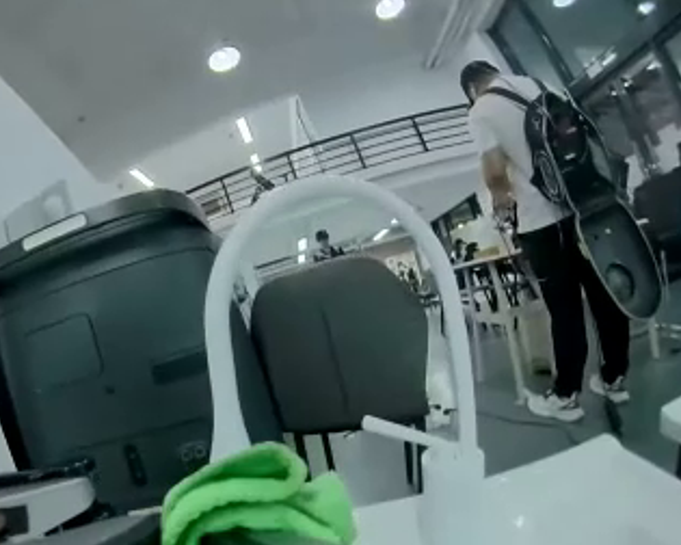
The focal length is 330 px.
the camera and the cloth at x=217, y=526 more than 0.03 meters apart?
yes
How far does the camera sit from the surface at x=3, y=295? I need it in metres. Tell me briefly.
Its depth is about 0.401 meters.
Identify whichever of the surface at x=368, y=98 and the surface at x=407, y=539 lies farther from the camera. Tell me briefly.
Looks like the surface at x=368, y=98.
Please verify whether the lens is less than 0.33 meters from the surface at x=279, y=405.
no
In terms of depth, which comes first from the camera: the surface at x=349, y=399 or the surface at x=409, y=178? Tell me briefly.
The surface at x=349, y=399 is nearer.
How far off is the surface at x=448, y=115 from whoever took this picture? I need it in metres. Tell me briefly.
Depth: 5.693 meters.
